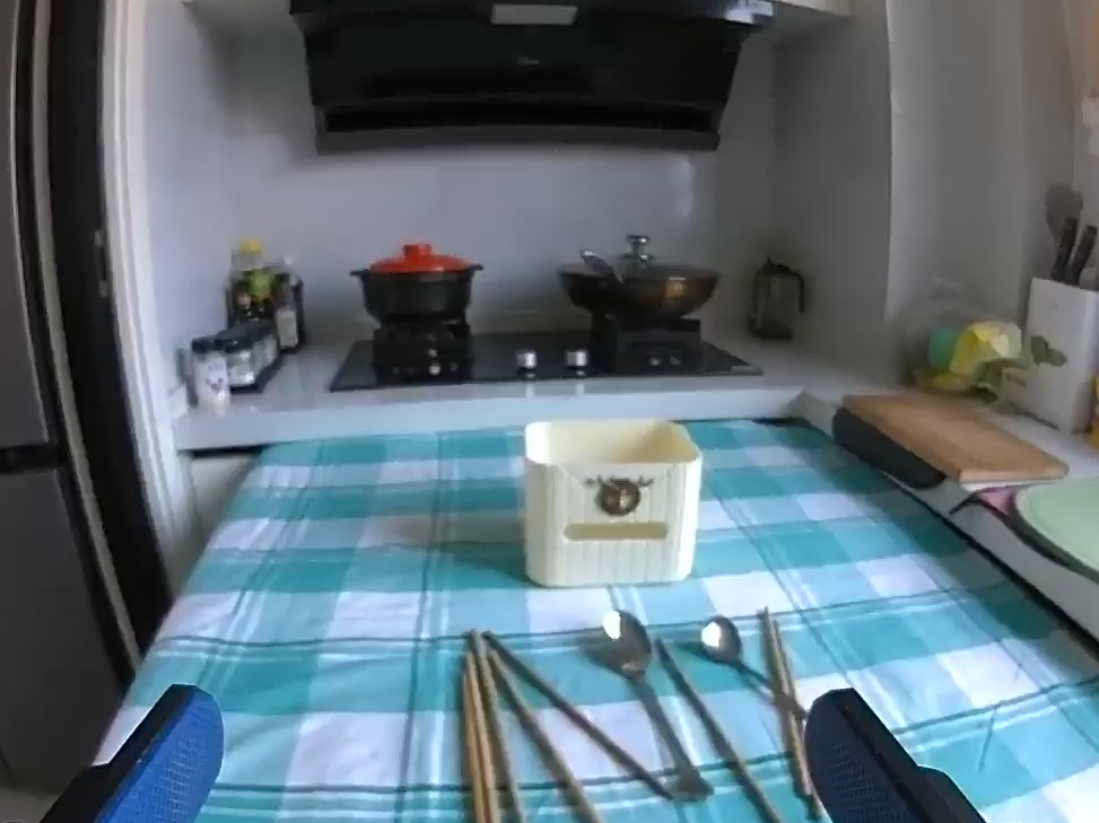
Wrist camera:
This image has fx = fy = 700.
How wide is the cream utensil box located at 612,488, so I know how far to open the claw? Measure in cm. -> 15.9
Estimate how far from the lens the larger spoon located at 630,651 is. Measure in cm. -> 53.9
